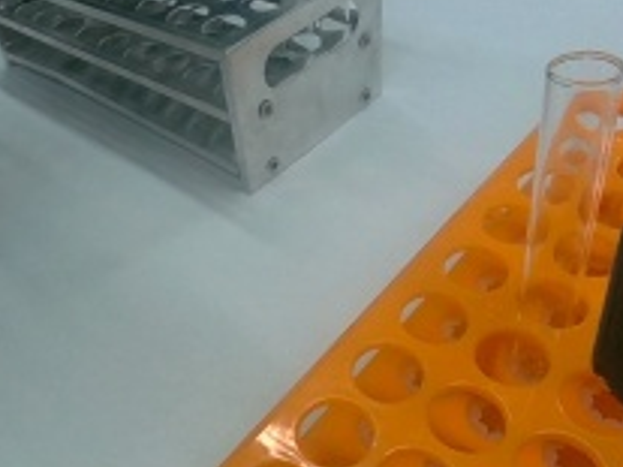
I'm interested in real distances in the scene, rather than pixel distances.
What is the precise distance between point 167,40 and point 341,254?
0.392 feet

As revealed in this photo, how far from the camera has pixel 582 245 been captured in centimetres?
17.3

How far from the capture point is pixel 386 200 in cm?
29.7

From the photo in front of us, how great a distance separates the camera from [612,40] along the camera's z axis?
376mm

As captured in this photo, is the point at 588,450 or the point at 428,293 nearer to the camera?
the point at 588,450

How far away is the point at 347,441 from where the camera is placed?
16.4 cm

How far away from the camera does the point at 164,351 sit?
24.4 cm

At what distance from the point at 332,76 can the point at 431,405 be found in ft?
0.64

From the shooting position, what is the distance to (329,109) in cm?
32.7

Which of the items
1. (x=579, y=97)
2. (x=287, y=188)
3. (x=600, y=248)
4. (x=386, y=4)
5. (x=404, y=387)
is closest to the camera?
(x=579, y=97)

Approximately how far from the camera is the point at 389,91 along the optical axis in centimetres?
36.1

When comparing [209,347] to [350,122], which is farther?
[350,122]

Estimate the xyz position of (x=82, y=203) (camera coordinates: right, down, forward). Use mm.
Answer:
(-114, -15, 314)

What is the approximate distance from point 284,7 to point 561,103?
164 millimetres

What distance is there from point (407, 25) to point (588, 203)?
27.6 cm

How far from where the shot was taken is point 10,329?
10.15 inches

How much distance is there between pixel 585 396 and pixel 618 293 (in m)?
0.09

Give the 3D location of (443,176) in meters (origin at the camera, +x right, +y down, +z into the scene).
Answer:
(0.058, -0.026, 0.306)

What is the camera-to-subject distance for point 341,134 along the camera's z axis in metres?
0.34

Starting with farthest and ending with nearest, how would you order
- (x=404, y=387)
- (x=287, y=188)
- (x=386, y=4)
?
(x=386, y=4) > (x=287, y=188) > (x=404, y=387)

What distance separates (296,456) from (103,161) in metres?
0.23

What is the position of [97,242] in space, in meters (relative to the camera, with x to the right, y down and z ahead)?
(-0.099, 0.004, 0.293)

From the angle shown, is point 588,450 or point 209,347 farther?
point 209,347
